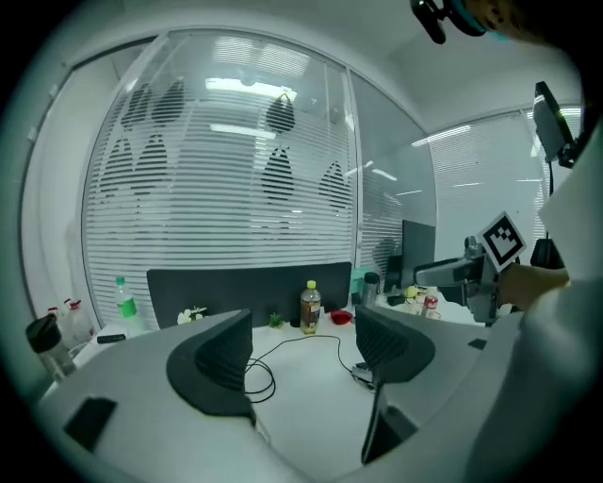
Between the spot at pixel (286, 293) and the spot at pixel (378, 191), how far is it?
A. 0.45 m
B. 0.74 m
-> B
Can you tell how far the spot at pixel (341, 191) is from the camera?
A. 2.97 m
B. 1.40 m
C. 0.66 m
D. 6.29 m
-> C
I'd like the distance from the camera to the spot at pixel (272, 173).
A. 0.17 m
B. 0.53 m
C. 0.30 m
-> B
